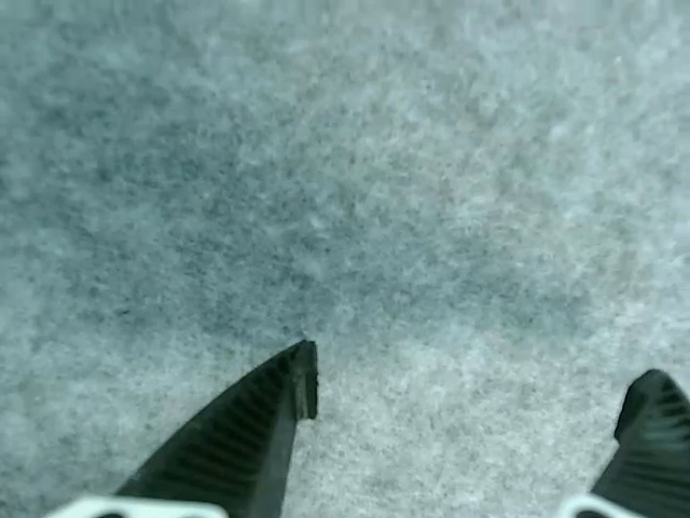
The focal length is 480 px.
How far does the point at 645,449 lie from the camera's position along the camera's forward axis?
0.267ft

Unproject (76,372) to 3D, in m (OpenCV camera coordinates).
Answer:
(-0.071, 0.029, 0.123)

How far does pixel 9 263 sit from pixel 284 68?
8.1 cm

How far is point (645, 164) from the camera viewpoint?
0.389 ft

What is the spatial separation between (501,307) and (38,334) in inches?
4.57

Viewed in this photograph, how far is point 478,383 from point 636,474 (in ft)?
0.175

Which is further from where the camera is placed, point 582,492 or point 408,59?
point 582,492

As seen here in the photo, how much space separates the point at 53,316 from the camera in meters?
0.120

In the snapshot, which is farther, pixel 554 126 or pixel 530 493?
pixel 530 493

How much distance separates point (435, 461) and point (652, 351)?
0.065 m

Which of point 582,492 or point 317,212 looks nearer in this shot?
point 317,212

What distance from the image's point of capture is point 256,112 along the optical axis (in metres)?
0.111

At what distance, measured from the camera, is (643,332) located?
0.419ft

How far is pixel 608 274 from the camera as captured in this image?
0.124 m

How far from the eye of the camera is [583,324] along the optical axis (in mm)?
126

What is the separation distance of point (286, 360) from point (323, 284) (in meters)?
0.022

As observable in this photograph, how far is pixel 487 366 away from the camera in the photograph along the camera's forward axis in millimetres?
127

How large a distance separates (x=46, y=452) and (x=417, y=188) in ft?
0.385

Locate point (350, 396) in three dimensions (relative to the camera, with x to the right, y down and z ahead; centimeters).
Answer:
(-0.2, 3.6, 12.7)

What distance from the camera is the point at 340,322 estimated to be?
0.402 feet

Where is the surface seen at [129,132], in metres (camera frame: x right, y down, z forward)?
(-0.052, -0.029, 0.112)
